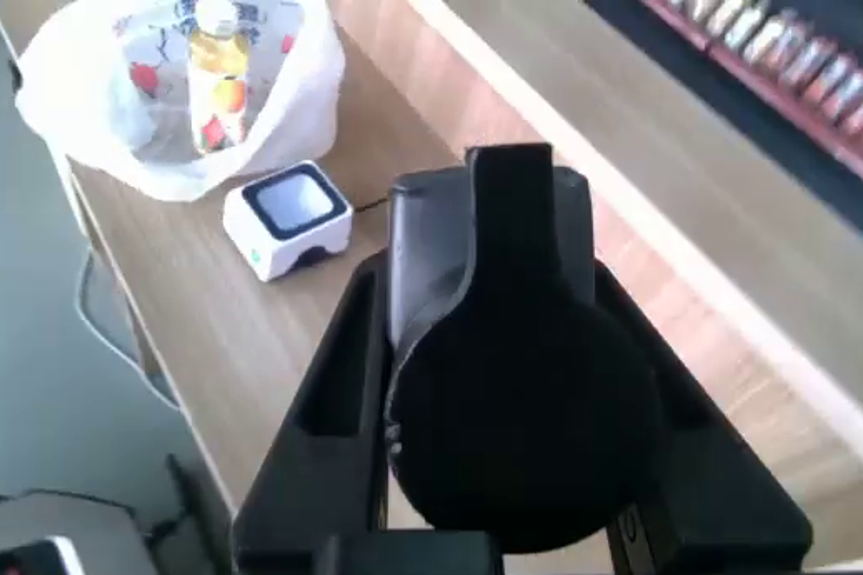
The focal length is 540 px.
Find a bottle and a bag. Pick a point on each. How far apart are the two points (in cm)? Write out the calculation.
Bottle: pixel (219, 64), depth: about 57.2 cm
Bag: pixel (104, 102), depth: about 60.7 cm
Offset across the image: about 14.7 cm
Depth offset = 60.7 - 57.2 = 3.5 cm
Distance = sqrt(offset across the image^2 + depth offset^2) = sqrt(14.7^2 + 3.5^2) = 15.1 cm
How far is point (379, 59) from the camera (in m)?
0.89
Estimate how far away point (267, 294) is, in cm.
58.2
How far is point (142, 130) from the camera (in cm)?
65.0
